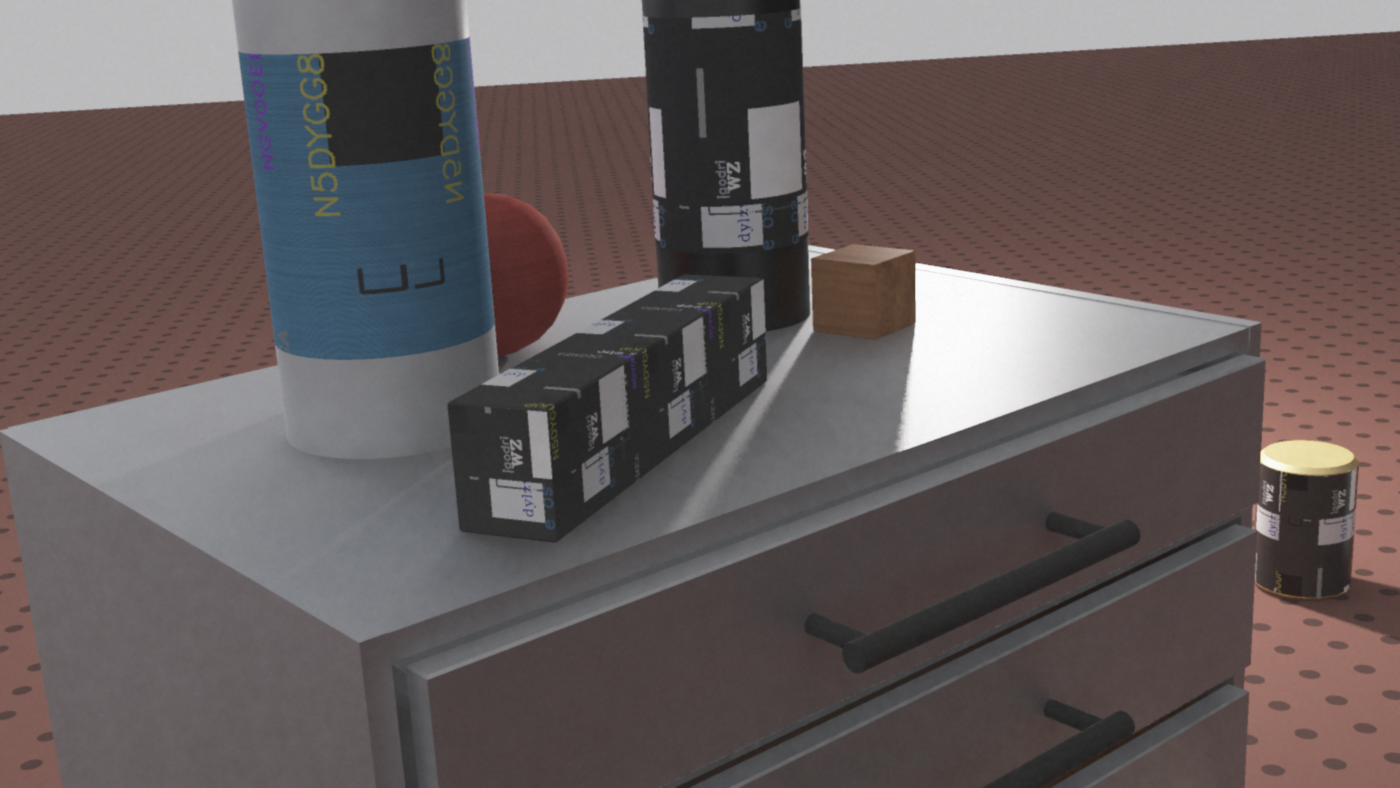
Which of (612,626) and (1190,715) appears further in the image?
(1190,715)

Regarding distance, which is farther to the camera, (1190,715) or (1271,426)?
(1271,426)

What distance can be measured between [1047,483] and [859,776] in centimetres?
14.1

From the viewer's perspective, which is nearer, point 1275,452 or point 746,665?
point 746,665

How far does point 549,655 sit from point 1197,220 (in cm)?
242.5

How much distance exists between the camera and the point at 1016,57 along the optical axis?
216.38 inches

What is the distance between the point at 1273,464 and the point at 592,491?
0.858 metres

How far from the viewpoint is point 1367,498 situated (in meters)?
1.499

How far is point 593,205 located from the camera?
3.169 meters

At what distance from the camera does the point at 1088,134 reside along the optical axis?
12.276 ft

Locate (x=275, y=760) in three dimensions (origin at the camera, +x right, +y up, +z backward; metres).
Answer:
(-0.140, -0.121, -0.549)

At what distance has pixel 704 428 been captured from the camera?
65.8 cm

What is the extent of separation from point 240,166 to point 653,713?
3596 mm

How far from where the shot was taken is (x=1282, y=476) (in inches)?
50.13

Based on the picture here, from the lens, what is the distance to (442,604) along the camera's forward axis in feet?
1.657

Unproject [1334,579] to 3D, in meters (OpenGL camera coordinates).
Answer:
(0.492, -0.144, -1.286)

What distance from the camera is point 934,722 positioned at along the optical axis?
2.123ft
